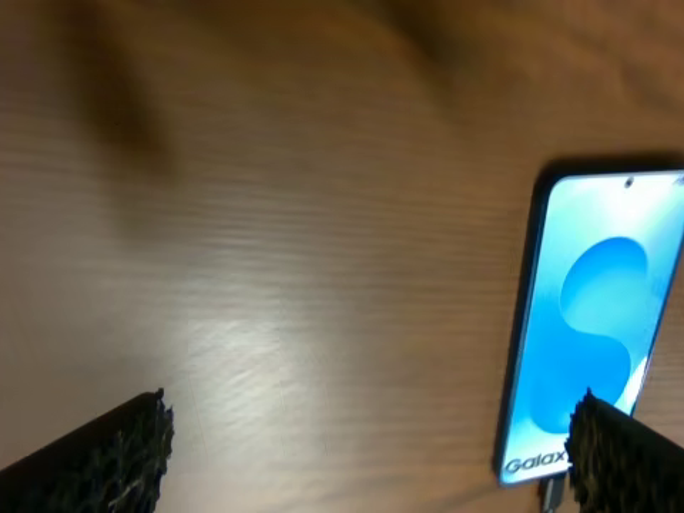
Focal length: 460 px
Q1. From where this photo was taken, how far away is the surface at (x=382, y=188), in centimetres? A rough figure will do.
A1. about 16cm

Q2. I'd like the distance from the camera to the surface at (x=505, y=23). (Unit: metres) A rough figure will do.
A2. about 0.15m

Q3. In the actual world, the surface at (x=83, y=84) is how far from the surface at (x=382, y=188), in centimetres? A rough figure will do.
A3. about 9cm

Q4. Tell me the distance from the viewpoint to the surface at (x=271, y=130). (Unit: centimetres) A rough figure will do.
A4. about 14cm

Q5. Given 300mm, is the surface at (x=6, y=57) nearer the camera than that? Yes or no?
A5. yes

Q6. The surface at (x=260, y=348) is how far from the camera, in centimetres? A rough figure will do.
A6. about 17cm

